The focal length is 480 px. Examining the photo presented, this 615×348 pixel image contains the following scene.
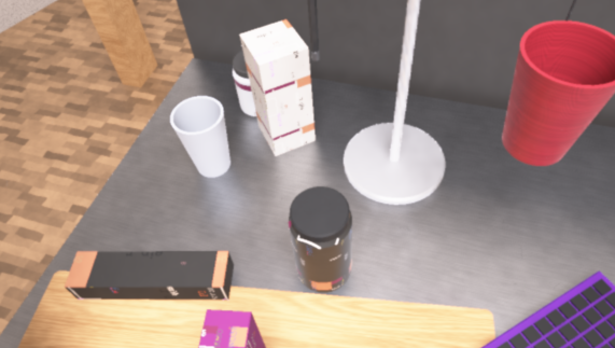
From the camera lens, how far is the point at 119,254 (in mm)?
620

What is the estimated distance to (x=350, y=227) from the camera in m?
0.527

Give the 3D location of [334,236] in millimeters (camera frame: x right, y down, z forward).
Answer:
(28, 66, 508)

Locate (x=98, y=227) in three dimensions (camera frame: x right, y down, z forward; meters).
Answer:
(-0.300, 0.077, 0.696)

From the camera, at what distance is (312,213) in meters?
0.518

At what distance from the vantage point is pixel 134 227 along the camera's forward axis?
692 mm

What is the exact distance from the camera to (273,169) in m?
0.740

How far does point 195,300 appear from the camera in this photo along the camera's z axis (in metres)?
0.619

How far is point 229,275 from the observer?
2.036 ft

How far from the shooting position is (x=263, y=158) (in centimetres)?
75.4

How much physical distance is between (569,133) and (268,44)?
39.1 centimetres

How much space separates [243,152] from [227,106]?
113 mm

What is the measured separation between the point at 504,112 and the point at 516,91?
0.439m

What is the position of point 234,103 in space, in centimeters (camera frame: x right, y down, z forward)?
(-12.8, -12.2, 83.4)

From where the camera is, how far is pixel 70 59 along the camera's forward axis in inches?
94.35
